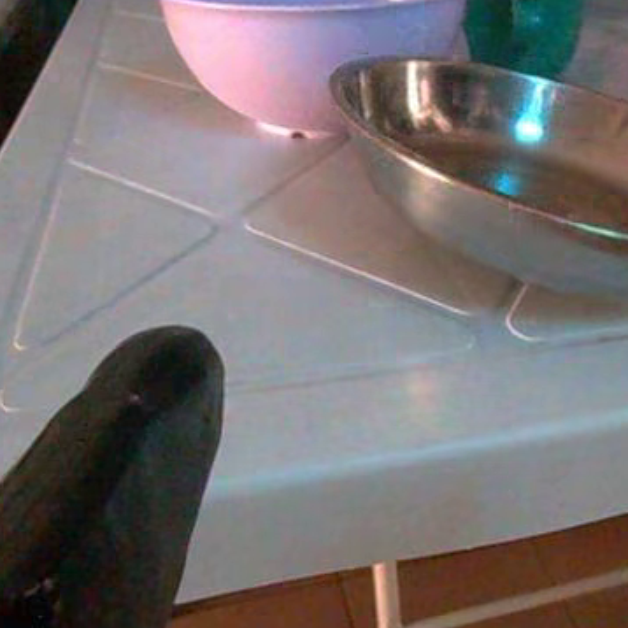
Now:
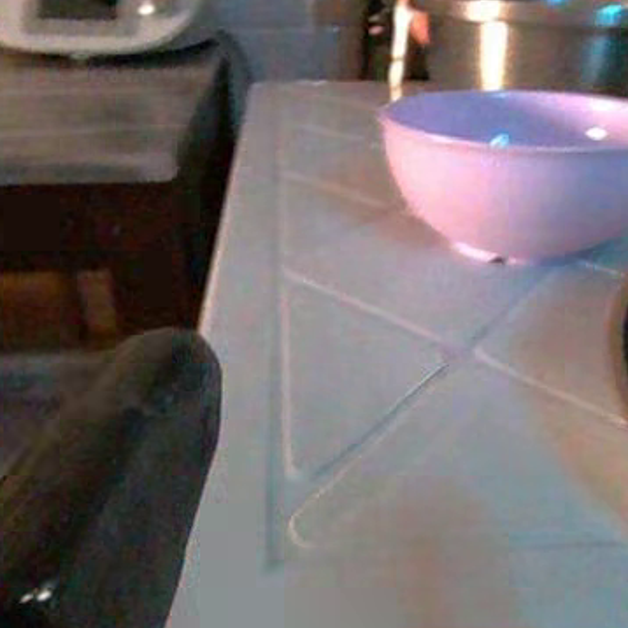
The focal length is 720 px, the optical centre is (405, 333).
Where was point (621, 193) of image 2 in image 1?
[393, 53]
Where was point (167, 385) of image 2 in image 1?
on the gripper
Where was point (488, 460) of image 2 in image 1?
[222, 321]
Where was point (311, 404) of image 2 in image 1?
[56, 282]
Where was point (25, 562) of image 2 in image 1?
on the gripper
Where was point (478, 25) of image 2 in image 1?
out of view
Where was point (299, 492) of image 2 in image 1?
[17, 364]
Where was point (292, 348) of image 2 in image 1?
[52, 231]
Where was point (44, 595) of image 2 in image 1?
on the gripper
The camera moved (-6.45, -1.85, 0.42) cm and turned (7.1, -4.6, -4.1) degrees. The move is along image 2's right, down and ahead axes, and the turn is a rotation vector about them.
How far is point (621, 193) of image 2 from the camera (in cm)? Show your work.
Same point in image 1: (393, 53)
Lens distortion: small
With the camera's turn undone = (393, 53) rotated by (-7.1, 4.6, 4.1) degrees = (466, 153)
Parallax in x = 466 - 621 = -155 px
Pixels from centre = 466 - 405 = 61 px
Depth = (focal length · move right - pixels from centre · move ahead) / parallax = (720 · (-6.45) - 61 · 0.42) / (-155) = (-4644 - 25.62) / (-155) = -4669.62 / (-155) = 30.1 cm
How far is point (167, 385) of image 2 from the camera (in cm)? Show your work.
Same point in image 1: it moves with the camera, so can't triangulate
Depth by eye ≈ 8.3 cm
